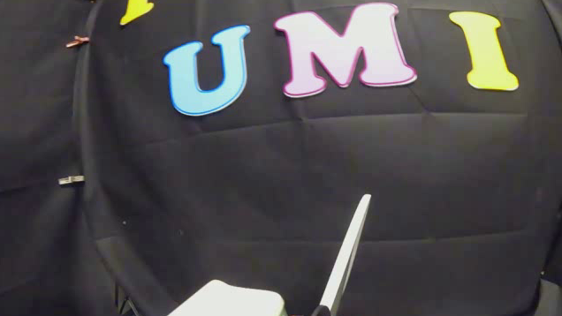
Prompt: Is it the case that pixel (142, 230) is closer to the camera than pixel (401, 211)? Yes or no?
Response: No

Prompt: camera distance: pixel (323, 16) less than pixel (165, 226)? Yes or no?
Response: Yes

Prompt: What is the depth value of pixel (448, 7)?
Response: 26.4 in.

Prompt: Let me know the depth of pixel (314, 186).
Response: Approximately 30.7 in.

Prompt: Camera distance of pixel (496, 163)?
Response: It's 24.7 in away.

